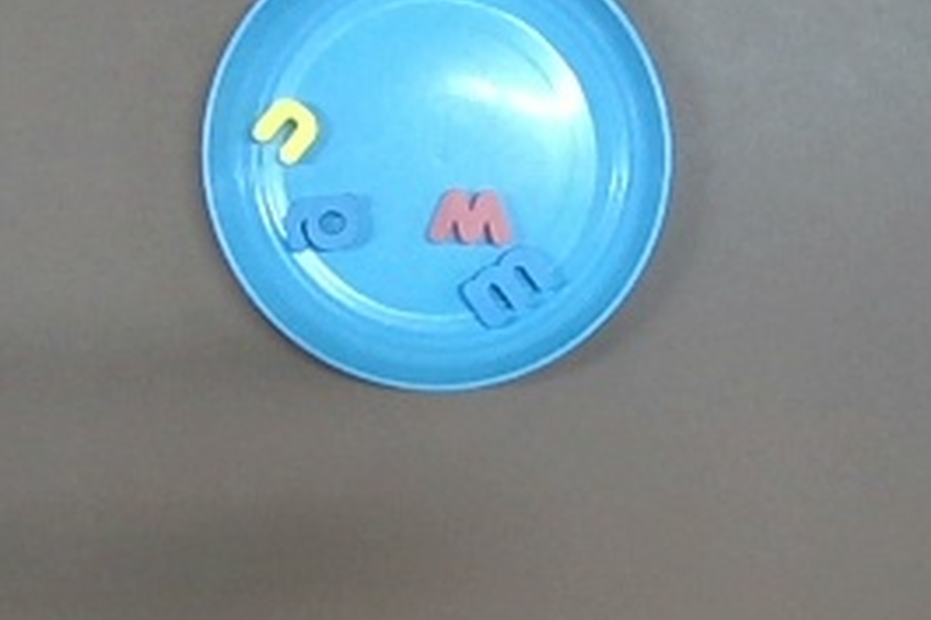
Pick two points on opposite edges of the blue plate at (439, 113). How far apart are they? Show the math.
Actual span ≈ 19.8 cm
Edges: (204, 155), (670, 155)
Span in the image = 670 − 204 = 466 px
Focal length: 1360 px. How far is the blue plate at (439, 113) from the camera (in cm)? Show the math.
Distance from the camera = focal length × actual span / span in the image = 1360 × 19.8 / 466 = 57.8 cm
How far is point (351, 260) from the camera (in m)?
0.60
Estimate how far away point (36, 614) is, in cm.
63.0
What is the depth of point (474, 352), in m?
0.59
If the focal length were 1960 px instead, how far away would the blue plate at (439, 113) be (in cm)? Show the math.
Distance from the camera = focal length × actual span / span in the image = 1960 × 19.8 / 466 = 83.3 cm
